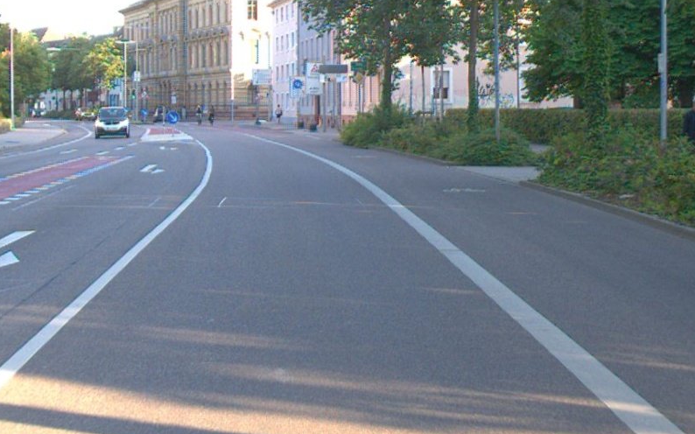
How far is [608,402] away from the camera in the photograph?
769 centimetres

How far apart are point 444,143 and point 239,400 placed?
3594 centimetres

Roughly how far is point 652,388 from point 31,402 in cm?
343

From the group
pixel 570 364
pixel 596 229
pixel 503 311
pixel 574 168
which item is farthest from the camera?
pixel 574 168

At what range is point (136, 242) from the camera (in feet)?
52.6

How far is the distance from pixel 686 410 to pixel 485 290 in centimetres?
467

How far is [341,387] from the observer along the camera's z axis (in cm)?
795

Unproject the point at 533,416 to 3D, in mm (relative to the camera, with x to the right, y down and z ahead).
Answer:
(947, 967, 7305)

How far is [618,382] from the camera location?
8218mm

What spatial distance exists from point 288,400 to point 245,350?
58.8 inches

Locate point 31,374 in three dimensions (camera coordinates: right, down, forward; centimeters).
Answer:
(-183, 86, 826)

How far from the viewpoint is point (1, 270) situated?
44.4 feet

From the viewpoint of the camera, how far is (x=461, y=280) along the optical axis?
12834 millimetres

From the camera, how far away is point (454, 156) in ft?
130

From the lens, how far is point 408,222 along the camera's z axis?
19.0m

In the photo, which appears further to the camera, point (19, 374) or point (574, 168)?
point (574, 168)

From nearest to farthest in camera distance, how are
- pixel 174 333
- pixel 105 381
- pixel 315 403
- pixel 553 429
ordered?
pixel 553 429
pixel 315 403
pixel 105 381
pixel 174 333

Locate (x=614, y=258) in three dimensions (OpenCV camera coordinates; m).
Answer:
(2.82, 0.41, 15.00)

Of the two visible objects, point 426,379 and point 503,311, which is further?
point 503,311

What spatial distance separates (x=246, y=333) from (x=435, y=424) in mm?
2923

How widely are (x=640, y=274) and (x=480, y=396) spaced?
6263 mm

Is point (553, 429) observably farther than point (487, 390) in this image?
No

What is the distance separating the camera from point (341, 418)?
718 centimetres
